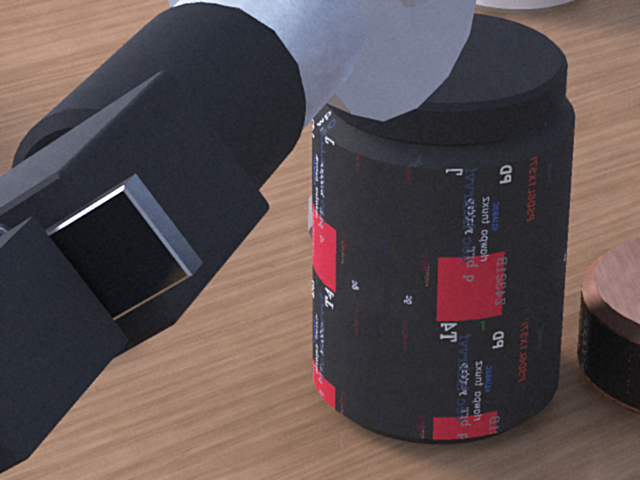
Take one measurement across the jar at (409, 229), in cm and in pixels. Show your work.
Actual size ≈ 8.4 cm
Endpoints: (312, 229), (568, 229)
Apparent size = 568 - 312 = 256 px
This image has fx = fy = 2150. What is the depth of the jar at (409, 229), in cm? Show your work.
Depth = focal length * actual size / apparent size = 2150 * 8.4 / 256 = 70.5 cm
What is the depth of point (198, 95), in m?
0.476
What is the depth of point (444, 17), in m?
0.574
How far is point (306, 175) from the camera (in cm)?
89.6
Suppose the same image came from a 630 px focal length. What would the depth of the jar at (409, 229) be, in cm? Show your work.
Depth = focal length * actual size / apparent size = 630 * 8.4 / 256 = 20.7 cm
